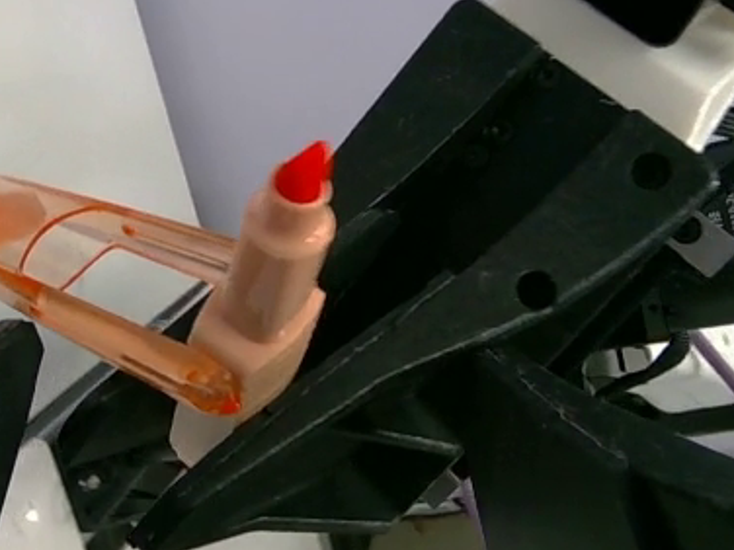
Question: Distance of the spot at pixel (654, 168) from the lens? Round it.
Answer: Roughly 6 in.

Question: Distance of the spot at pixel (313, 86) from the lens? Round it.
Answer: Close to 31 in.

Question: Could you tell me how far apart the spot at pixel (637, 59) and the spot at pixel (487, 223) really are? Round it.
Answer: Close to 2 in.

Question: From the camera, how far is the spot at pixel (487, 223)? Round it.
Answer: Around 7 in.

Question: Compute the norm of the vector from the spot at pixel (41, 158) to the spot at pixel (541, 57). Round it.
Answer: My estimate is 19 in.

